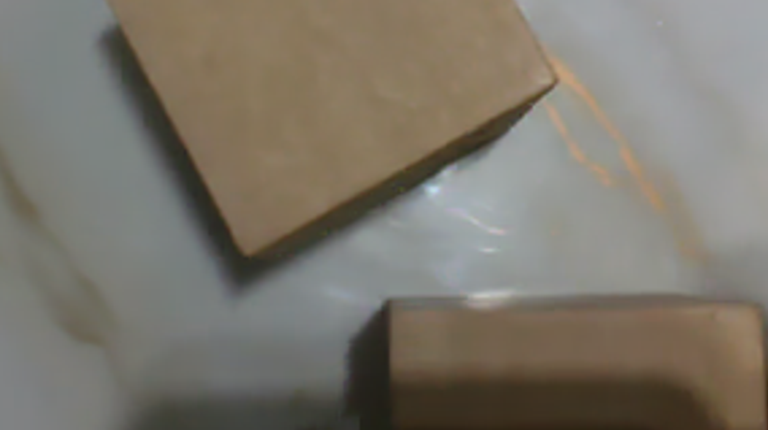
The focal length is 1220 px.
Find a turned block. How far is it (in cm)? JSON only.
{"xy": [563, 398], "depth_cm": 19.0}
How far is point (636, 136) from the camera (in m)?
0.253
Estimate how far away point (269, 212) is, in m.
0.192
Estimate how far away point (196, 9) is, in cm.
19.4
